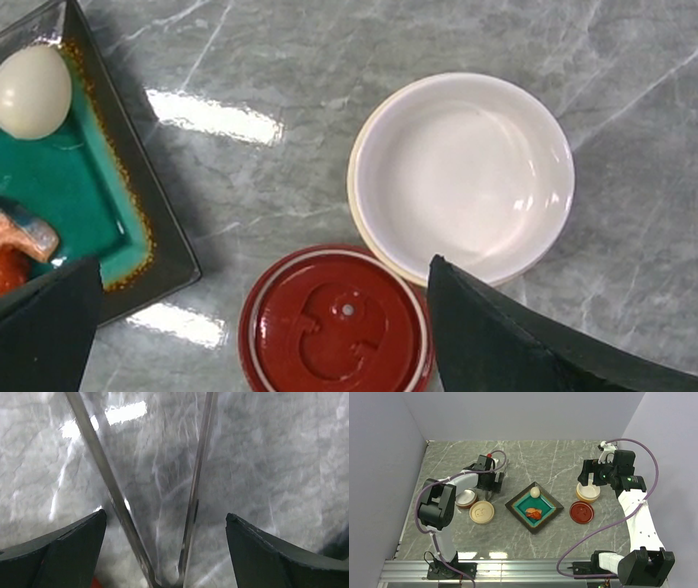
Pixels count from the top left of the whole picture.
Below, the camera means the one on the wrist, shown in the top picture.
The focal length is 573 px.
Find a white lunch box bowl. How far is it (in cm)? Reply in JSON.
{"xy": [460, 173], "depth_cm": 32.9}
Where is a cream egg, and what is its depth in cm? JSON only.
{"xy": [29, 90], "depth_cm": 34.7}
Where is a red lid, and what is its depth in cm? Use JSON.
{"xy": [338, 337], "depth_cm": 35.3}
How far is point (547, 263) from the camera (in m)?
0.336
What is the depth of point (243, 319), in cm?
35.7
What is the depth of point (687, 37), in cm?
32.4
